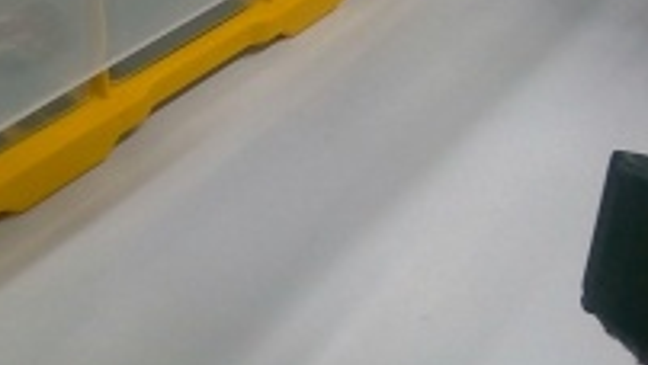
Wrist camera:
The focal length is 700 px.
which is deeper the surface at (x=8, y=292) or the surface at (x=553, y=20)
Answer in a sentence.
Answer: That's the surface at (x=553, y=20).
Please report the distance between the lens and the surface at (x=325, y=273). (in centimeters) Tell me briefly.
Answer: Roughly 28.5 centimeters from the viewpoint.
Now find how far the surface at (x=181, y=152) is from the surface at (x=107, y=270). (in centimeters) Answer in a sentence.
Answer: I'd say 7.6 centimeters.
Depth estimate for the surface at (x=559, y=212), please. (in centimeters) Tell me briefly.
Answer: About 32.9 centimeters.
How far away from the viewer does the surface at (x=107, y=270) sit, in centimeters? Tell me briefly.
Answer: Roughly 26.8 centimeters from the viewpoint.
